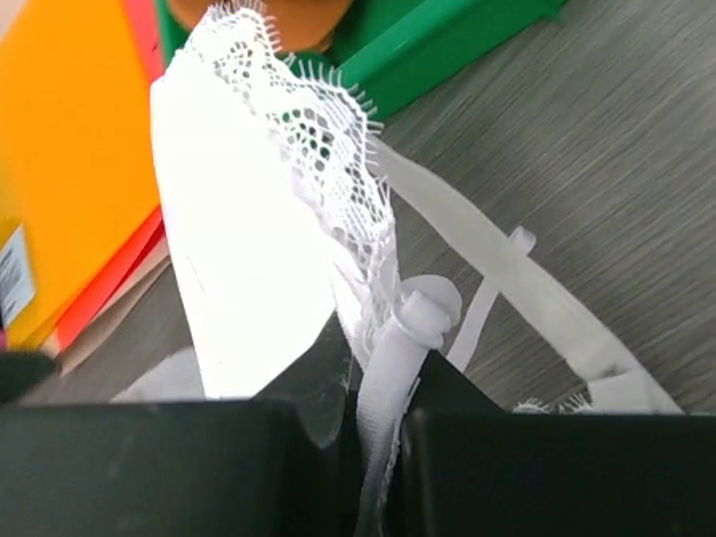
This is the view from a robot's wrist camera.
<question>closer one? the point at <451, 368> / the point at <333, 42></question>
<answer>point at <451, 368></answer>
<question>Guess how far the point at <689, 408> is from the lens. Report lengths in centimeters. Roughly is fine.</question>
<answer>21</answer>
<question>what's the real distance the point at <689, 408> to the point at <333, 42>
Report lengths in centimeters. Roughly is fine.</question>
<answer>25</answer>
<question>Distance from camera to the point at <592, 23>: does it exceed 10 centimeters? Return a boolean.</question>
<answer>True</answer>
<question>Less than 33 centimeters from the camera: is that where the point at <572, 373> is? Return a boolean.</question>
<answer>True</answer>
